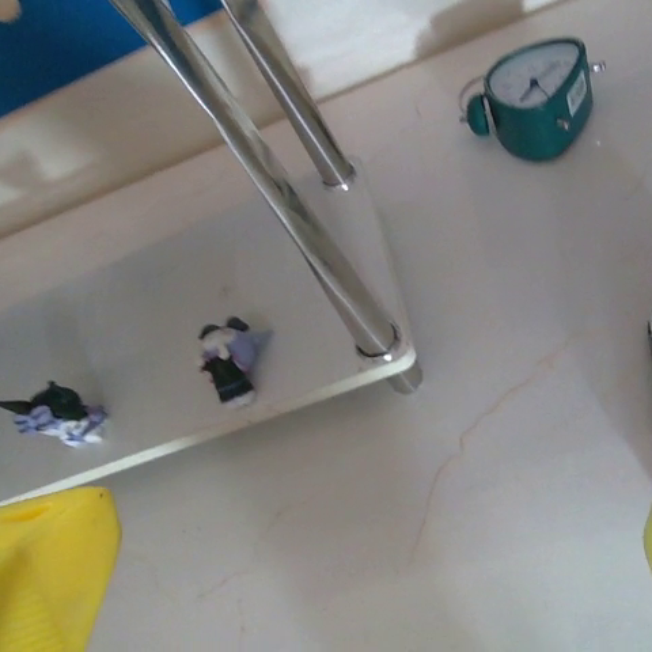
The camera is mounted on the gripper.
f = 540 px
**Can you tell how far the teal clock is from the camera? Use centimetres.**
40.9

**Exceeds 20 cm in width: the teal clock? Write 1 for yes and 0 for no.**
0

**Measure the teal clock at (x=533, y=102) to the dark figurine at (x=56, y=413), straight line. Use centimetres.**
41.1

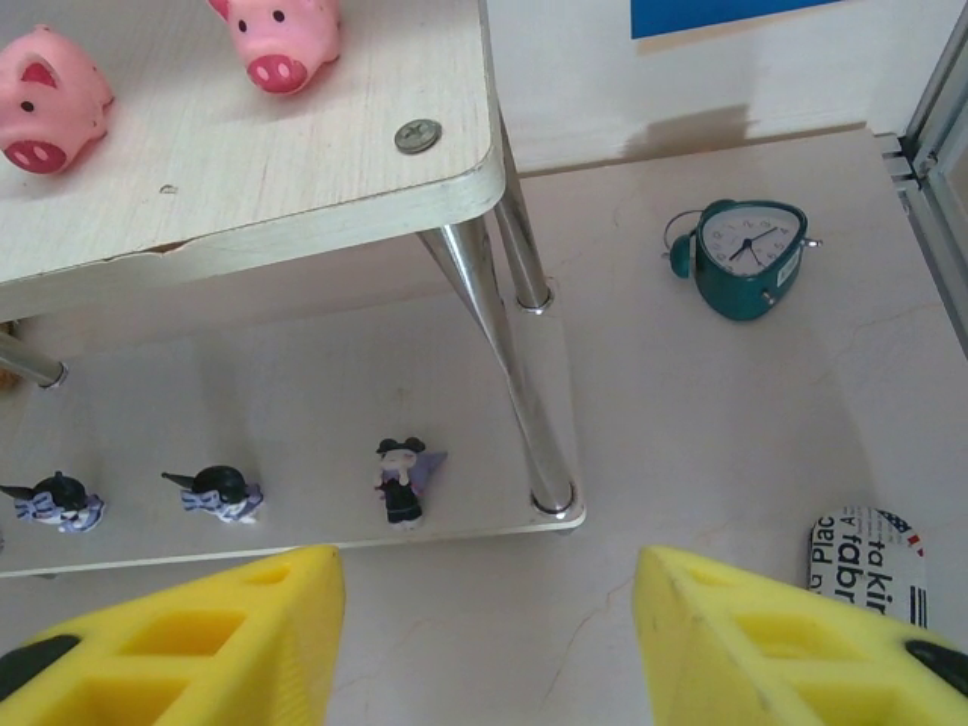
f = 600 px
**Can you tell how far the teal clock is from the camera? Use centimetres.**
46.4

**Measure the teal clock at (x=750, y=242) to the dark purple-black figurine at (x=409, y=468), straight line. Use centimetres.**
31.5

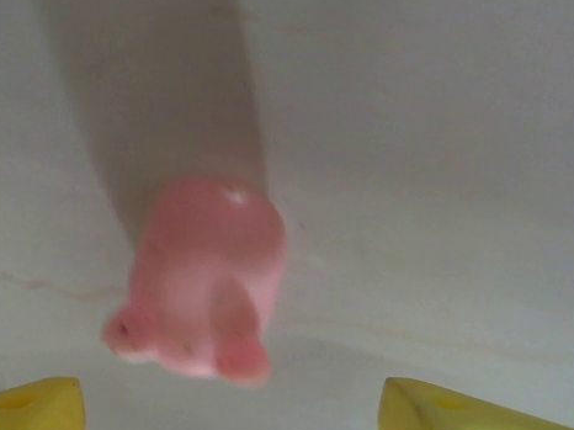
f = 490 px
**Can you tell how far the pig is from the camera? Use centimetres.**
9.1

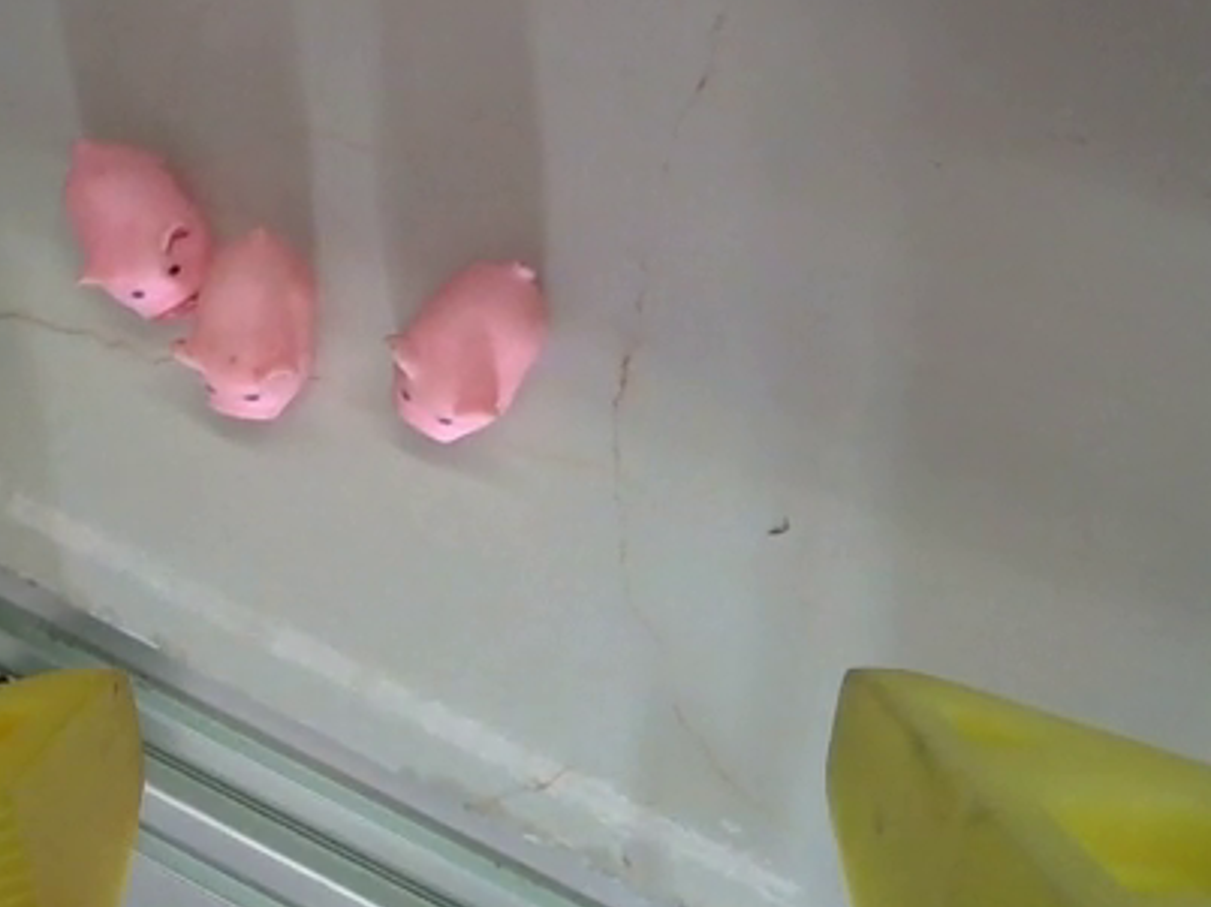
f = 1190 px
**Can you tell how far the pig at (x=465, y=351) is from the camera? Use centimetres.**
28.1

